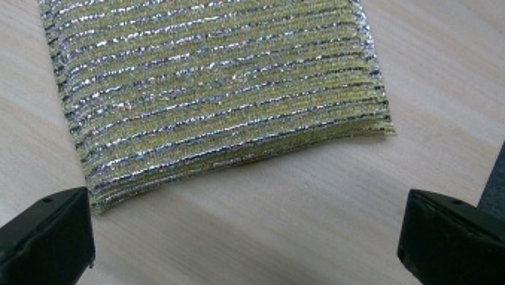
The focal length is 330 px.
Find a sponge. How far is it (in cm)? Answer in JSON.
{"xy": [215, 90], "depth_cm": 13.3}
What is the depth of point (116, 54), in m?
0.136
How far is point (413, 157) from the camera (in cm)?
13.5
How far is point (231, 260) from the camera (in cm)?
12.7
